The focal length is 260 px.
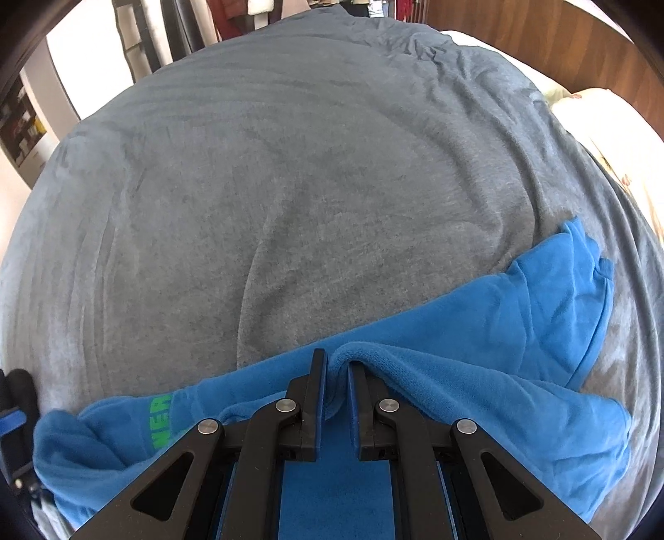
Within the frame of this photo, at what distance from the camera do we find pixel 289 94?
11.44 inches

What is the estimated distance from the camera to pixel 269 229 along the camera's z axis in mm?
190

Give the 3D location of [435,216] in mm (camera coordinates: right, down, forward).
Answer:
(82, -57, 194)

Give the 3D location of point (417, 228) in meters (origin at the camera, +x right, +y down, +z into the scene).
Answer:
(0.063, -0.045, 0.189)

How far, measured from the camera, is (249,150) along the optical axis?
0.234 metres

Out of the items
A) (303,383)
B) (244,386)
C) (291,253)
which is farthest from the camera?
(291,253)

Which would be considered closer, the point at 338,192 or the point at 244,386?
the point at 244,386

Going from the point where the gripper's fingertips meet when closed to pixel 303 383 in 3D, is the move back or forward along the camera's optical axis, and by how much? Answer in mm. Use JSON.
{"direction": "back", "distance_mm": 40}

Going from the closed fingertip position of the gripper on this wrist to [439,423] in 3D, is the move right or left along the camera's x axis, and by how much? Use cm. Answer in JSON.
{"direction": "right", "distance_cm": 3.3}

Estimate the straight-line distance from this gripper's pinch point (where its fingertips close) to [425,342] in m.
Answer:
0.055

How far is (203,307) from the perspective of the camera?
0.166 metres

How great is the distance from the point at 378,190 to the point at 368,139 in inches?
3.12

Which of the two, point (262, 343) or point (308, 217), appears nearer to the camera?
point (262, 343)

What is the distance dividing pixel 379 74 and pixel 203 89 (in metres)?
0.336

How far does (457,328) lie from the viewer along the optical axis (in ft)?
0.485

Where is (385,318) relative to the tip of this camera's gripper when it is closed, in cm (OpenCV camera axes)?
(2.9, -1.7, 2.5)

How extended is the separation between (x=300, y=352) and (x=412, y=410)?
80 mm

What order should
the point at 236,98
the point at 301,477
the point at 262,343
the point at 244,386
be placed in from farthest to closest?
the point at 236,98
the point at 262,343
the point at 244,386
the point at 301,477

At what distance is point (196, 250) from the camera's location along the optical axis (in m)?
0.185

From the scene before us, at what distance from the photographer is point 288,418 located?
7.0cm

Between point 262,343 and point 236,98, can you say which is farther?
point 236,98

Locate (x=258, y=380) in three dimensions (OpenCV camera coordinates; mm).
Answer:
(-44, 53, 134)

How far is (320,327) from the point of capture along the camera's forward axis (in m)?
0.160

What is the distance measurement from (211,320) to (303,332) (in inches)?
2.63

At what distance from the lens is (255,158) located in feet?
0.749

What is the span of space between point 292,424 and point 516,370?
151mm

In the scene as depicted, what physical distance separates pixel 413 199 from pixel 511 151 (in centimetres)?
17.8
